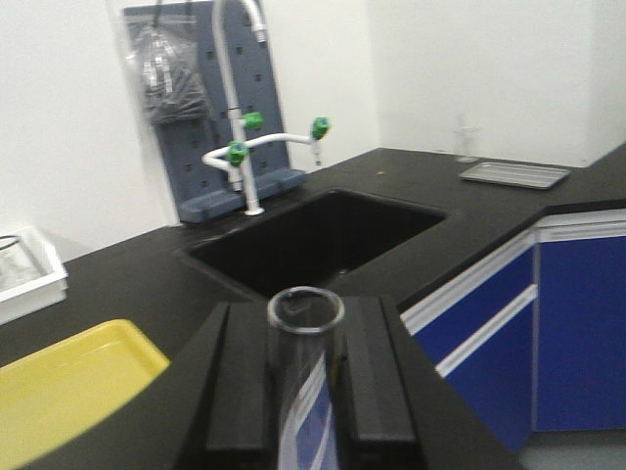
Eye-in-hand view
- Tell me if point (x=359, y=24) is beyond 70cm from the camera.
- yes
- What's the camera's distance to point (x=175, y=93)?
- approx. 119.2cm
- I want to know how far point (x=103, y=90) is from the camera.
- approx. 117.3cm
- What distance is point (x=341, y=240) from the camera at?
- approx. 145.7cm
- Which has the larger depth value, point (x=26, y=425) or point (x=590, y=62)?
- point (x=590, y=62)
- Estimate the true distance between point (x=341, y=240) and point (x=175, y=93).
- approx. 63.0cm
